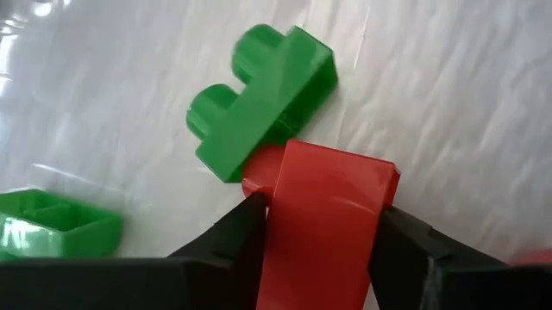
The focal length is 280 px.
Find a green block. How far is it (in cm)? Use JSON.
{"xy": [282, 64], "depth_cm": 10.6}
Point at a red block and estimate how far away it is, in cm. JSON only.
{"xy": [332, 185], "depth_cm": 8.6}
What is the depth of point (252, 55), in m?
0.112
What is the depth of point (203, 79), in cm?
14.5
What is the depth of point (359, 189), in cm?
8.4
